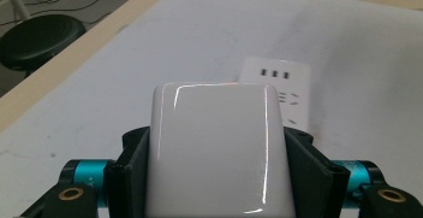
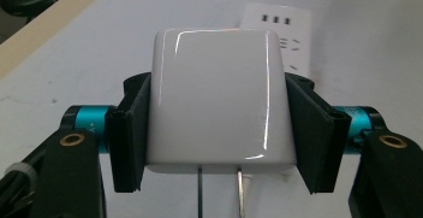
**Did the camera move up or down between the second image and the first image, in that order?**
up

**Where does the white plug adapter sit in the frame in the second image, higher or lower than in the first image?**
higher

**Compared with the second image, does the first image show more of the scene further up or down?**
up

